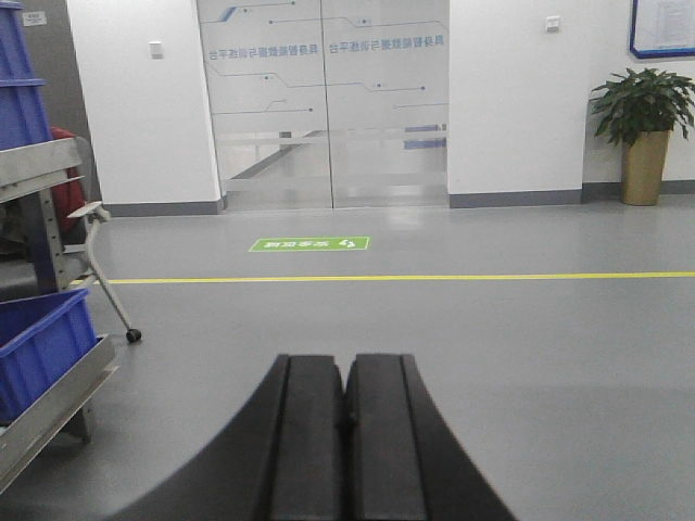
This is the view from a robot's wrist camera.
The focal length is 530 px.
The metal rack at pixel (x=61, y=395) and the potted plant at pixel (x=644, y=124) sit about 3.67 metres from each other.
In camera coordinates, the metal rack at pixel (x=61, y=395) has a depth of 1.25 metres.
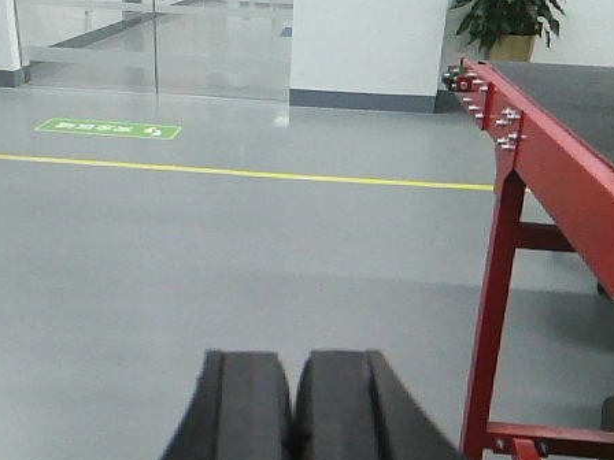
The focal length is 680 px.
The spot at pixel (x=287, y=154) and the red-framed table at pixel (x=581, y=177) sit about 2.60 metres from each other.
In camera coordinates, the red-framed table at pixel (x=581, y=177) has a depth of 0.82 metres.
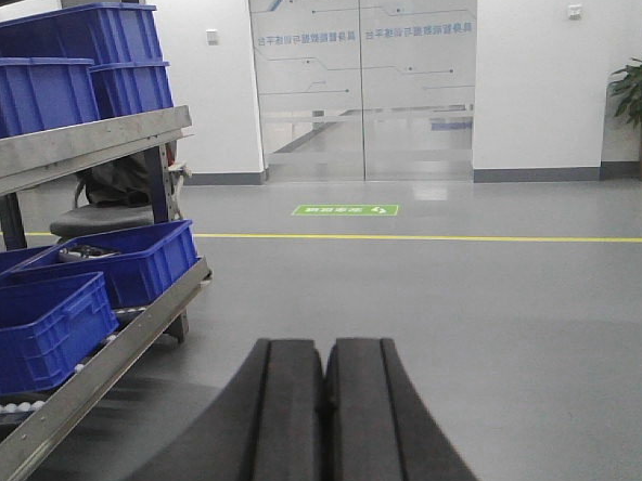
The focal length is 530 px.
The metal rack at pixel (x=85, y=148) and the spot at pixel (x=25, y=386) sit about 0.53 metres from each other.
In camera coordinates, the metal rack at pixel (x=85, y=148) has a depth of 1.21 metres.
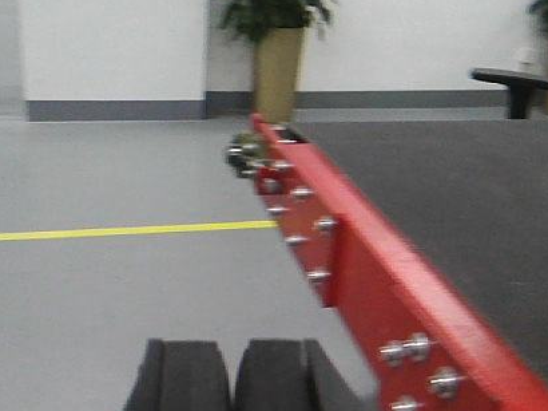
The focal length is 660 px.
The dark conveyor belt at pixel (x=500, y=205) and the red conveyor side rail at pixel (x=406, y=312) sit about 0.25 metres from each other.
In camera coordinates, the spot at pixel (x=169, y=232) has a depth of 2.29 metres.
